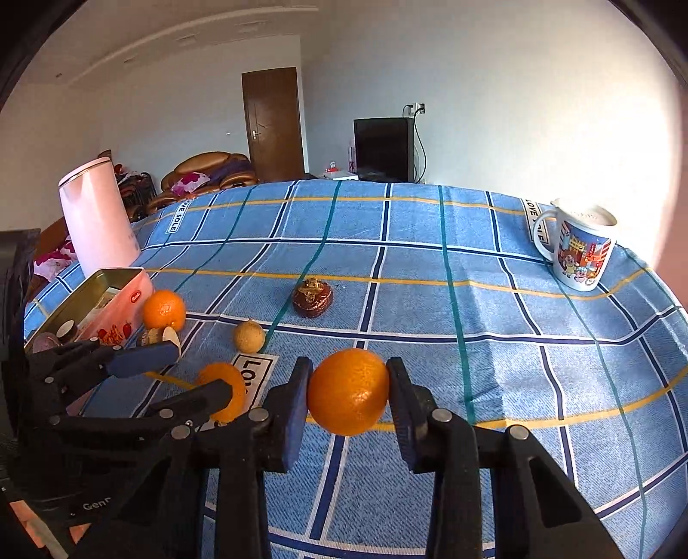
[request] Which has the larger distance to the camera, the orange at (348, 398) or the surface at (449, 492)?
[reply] Farther: the orange at (348, 398)
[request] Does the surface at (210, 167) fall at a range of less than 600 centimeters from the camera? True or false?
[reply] True.
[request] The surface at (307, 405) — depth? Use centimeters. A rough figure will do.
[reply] 10 centimeters from the camera.
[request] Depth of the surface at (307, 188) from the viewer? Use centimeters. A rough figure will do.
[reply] It's roughly 39 centimeters from the lens.
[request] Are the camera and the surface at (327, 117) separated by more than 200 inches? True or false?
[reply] False.
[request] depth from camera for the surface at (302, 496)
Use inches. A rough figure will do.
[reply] Its depth is about 4 inches.
